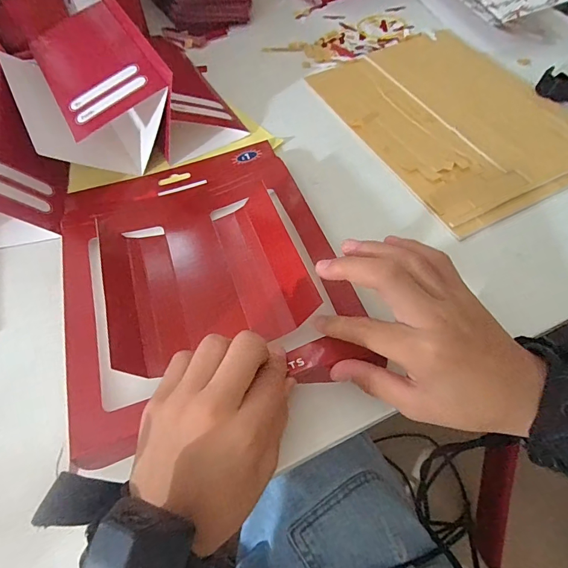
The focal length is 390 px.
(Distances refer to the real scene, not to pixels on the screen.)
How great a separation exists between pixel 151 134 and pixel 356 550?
394mm

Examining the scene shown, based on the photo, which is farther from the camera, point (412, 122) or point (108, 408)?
point (412, 122)

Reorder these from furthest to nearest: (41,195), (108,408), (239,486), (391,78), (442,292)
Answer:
1. (391,78)
2. (41,195)
3. (108,408)
4. (442,292)
5. (239,486)

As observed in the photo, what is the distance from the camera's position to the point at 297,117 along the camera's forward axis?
399 millimetres

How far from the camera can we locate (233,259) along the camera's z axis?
29.7 centimetres

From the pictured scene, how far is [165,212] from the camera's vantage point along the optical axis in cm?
33.3

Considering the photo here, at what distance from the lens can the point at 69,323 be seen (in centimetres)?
26.7

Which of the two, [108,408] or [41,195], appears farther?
[41,195]

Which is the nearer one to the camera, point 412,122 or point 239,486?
point 239,486

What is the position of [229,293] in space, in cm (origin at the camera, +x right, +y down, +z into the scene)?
(-4.0, 0.7, 28.3)

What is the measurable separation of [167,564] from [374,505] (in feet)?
0.806

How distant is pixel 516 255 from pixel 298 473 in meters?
0.255

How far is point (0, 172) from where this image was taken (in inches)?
12.28

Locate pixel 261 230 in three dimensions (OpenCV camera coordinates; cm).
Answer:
(-1.8, -4.1, 30.3)

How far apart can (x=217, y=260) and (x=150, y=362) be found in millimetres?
93

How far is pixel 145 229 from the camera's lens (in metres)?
0.318

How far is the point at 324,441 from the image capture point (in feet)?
0.784

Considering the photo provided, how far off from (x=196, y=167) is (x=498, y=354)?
29.7 centimetres

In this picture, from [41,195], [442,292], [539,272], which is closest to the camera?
[442,292]

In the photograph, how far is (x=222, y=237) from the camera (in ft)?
1.020

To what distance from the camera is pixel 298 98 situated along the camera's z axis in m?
0.416

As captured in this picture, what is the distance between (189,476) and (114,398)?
8.9cm

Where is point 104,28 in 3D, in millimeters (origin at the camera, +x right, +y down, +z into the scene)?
(-203, -288, 439)
